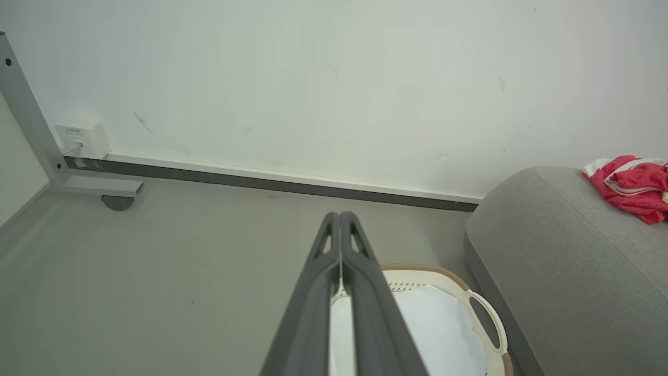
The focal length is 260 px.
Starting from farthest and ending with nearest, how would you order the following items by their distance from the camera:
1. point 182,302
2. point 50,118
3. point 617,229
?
1. point 50,118
2. point 182,302
3. point 617,229

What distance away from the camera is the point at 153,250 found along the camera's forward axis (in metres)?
0.58

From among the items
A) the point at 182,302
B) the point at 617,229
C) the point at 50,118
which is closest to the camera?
the point at 617,229

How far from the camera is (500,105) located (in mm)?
702

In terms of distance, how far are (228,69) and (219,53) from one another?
0.04 meters

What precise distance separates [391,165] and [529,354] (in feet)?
1.84

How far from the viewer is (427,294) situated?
1.744 ft

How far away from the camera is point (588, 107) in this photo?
0.72m

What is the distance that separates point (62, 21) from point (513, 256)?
3.541ft

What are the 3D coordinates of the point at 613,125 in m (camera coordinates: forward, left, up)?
(0.762, -0.878, 0.233)

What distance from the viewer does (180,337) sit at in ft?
1.52

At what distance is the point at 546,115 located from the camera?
0.73 metres

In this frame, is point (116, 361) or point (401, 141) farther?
point (401, 141)

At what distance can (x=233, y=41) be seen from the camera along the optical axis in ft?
1.82

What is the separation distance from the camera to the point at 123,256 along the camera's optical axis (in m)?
0.56

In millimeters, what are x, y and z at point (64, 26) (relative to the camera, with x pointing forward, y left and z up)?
(503, 577, 368)

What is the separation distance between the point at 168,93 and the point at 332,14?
1.411 ft

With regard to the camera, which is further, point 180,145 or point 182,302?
point 180,145

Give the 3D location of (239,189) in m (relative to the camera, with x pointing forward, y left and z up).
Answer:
(0.795, 0.298, 0.028)

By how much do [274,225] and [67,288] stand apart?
445mm

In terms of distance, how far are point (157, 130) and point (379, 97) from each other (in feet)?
1.95

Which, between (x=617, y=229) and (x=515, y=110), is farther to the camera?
(x=515, y=110)

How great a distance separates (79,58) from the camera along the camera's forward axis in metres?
0.54
